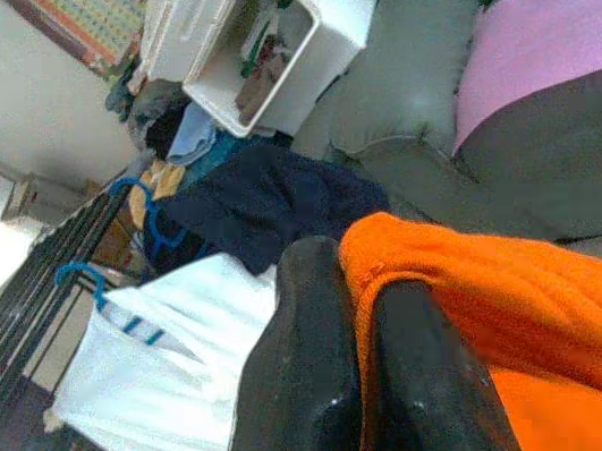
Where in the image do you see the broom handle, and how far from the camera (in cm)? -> I can't spot any broom handle.
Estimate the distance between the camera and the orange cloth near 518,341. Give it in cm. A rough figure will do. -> 9 centimeters
